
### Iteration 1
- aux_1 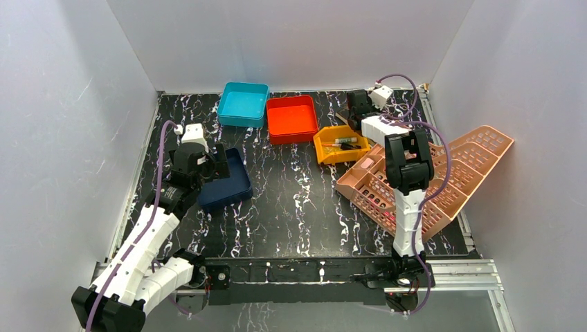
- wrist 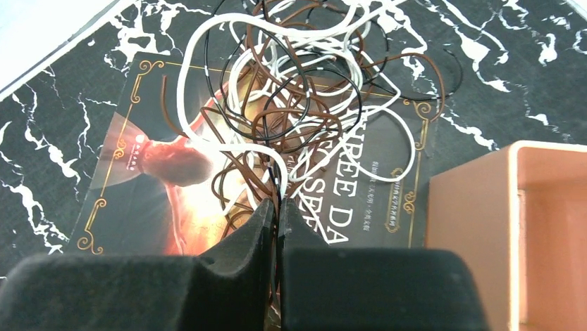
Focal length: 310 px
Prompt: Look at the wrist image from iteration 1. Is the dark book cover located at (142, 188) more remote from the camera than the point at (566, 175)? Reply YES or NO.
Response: YES

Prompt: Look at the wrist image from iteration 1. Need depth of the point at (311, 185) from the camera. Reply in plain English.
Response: From the look of it, the point at (311, 185) is 18.9 centimeters from the camera.


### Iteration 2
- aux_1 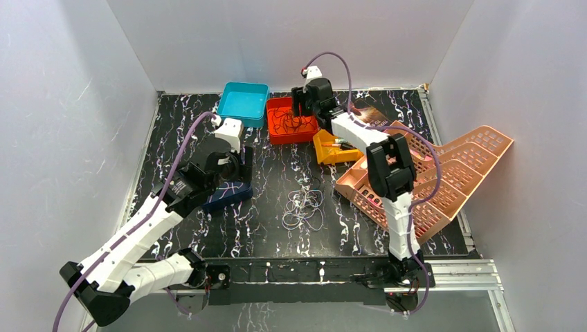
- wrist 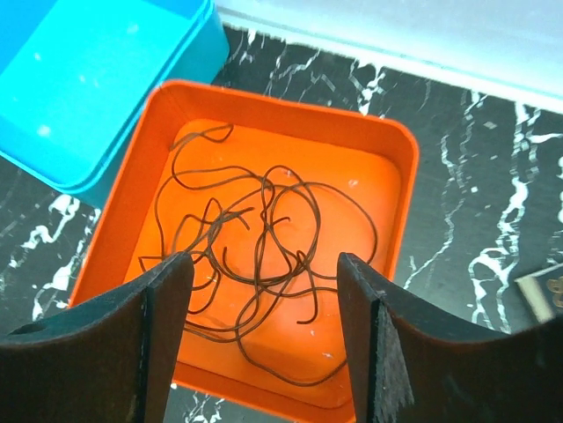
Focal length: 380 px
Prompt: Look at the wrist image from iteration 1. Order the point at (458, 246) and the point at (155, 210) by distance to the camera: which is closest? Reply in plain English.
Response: Between the point at (458, 246) and the point at (155, 210), the one more in the foreground is the point at (458, 246).

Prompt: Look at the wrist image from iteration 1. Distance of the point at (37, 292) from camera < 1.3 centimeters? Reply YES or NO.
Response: NO

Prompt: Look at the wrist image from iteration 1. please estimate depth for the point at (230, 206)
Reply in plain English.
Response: The point at (230, 206) lies at roughly 18.8 centimeters from the camera.

